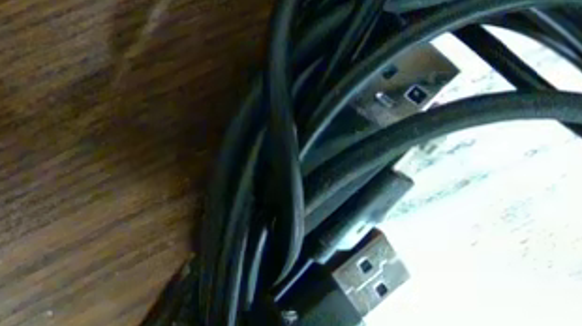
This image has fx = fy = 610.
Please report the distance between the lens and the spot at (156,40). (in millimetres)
79 mm.
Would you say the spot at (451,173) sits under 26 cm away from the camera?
Yes.
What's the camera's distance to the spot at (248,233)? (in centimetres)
8.5 cm.
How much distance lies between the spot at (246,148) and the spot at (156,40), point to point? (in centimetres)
1.9 cm.
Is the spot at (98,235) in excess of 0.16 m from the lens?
No.
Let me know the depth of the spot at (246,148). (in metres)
0.085 m.
